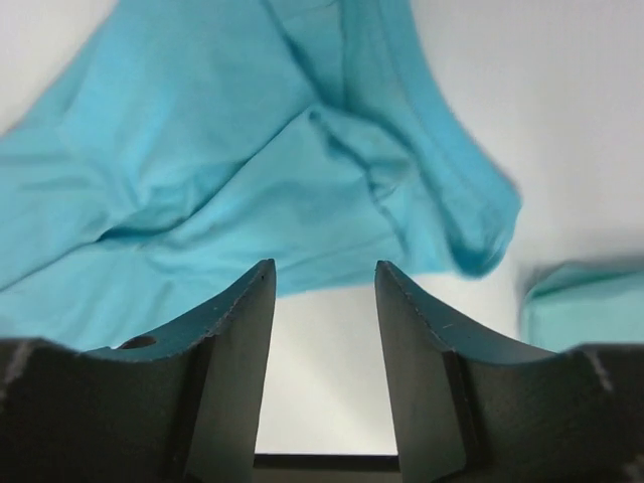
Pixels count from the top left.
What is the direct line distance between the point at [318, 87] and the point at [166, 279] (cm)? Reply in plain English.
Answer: I'd say 20.4 centimetres.
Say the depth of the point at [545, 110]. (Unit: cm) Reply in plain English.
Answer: The point at [545, 110] sits about 18.4 centimetres away.
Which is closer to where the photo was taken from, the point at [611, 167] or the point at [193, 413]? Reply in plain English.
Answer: the point at [193, 413]
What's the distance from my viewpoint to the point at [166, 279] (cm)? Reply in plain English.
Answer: Its depth is about 32.0 centimetres.
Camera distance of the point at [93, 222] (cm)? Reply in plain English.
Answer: Roughly 29.8 centimetres from the viewpoint.
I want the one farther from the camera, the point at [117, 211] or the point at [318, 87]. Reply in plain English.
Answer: The point at [117, 211] is farther.
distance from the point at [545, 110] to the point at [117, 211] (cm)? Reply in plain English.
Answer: Looks like 27.1 centimetres.
